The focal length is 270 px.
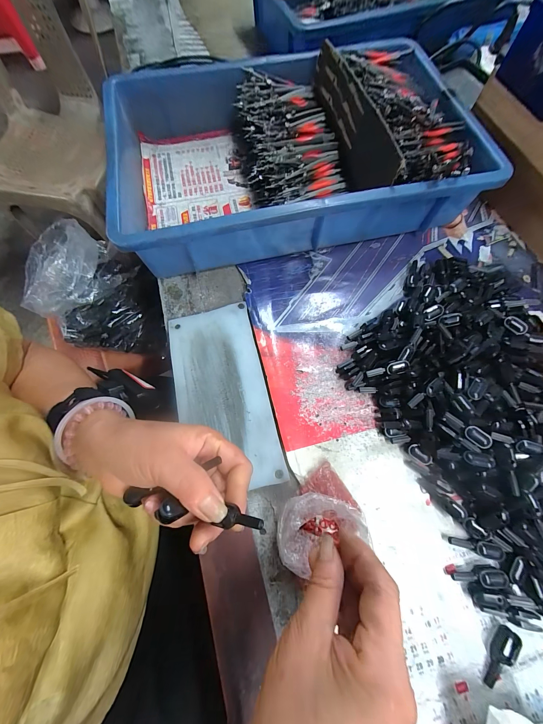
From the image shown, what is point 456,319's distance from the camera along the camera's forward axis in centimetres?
28.6

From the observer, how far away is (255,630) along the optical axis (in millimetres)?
219

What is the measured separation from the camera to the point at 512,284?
32.7cm

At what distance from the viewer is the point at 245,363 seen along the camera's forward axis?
0.954 feet

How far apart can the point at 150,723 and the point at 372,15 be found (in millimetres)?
1001

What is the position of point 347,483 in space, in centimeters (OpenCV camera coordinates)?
(7.3, 11.7, 25.7)

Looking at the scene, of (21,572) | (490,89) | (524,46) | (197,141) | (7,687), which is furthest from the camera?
(197,141)

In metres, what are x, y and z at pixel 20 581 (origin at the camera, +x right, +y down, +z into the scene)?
(-0.180, 0.158, 0.192)

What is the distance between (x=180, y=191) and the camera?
1.268 ft

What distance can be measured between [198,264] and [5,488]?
262mm

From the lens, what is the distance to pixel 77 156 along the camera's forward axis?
95.8 centimetres

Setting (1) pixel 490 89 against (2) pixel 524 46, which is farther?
(1) pixel 490 89

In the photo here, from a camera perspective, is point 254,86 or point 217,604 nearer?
point 217,604

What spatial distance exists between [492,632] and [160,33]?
1093 mm

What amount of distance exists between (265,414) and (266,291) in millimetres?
153

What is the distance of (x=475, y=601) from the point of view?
223 mm

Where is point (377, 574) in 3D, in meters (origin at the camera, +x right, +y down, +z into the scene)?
(0.063, 0.126, 0.159)

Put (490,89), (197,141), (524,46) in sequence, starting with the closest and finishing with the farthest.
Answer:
1. (524,46)
2. (490,89)
3. (197,141)

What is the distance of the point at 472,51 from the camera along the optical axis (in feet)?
1.498

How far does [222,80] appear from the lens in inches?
14.66

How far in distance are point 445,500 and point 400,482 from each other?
39mm

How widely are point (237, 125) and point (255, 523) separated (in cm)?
51.9

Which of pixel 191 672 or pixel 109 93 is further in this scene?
pixel 109 93
